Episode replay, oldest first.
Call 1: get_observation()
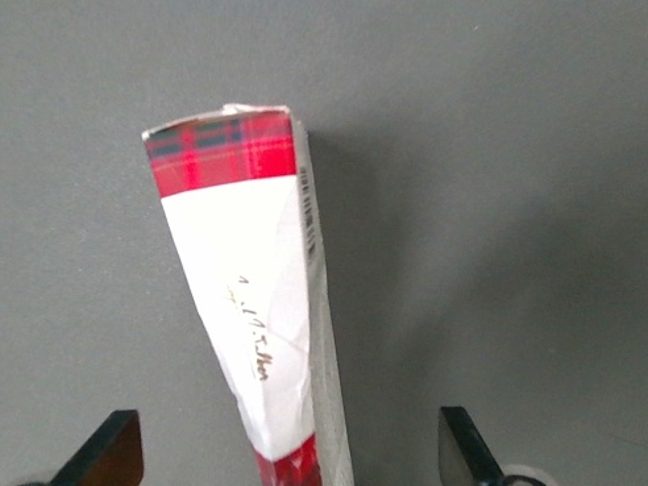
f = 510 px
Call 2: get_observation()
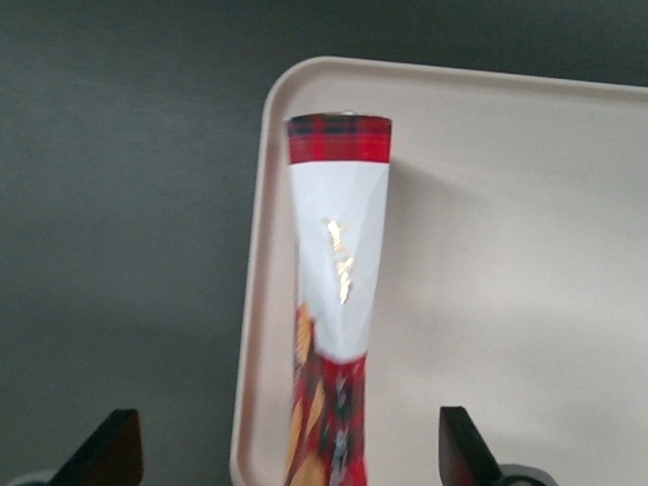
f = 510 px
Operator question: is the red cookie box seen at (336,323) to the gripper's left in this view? Nope
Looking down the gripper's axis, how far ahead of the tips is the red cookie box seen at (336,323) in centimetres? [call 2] Along the gripper's pointing direction, the red cookie box seen at (336,323) lies ahead of the fingertips by 3 cm.
